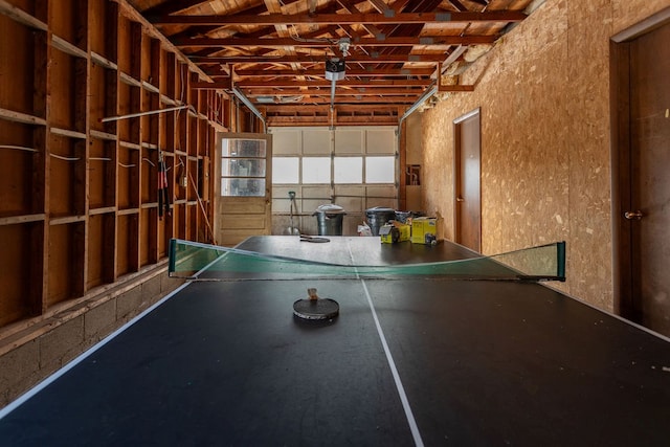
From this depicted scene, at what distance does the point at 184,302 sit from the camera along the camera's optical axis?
1.45 metres

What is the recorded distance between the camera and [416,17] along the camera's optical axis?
362 centimetres

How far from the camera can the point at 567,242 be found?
309 centimetres

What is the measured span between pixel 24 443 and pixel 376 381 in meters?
0.68

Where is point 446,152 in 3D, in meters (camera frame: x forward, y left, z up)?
(6.17, -1.93, 1.23)

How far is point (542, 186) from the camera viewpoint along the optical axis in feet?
11.2

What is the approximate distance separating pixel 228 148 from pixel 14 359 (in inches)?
165

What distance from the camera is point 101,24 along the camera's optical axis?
3074 mm

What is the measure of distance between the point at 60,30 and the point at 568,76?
404 cm

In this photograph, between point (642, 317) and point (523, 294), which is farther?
point (642, 317)

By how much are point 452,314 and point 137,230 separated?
11.1 feet

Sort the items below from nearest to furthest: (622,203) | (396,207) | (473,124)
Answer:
(622,203) < (473,124) < (396,207)

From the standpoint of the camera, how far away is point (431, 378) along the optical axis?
851mm

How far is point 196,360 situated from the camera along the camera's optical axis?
3.09ft

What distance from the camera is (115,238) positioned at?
10.6ft

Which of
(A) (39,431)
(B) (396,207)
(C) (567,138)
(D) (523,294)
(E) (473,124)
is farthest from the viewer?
(B) (396,207)

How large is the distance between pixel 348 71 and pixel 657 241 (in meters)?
3.93

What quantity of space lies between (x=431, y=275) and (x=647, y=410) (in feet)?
3.92

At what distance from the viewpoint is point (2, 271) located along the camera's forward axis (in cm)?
224

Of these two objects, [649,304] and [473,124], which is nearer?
[649,304]

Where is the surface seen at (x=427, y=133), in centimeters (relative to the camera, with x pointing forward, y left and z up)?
(750, -195, 189)

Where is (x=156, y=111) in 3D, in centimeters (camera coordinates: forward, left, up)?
(383, 192, 120)
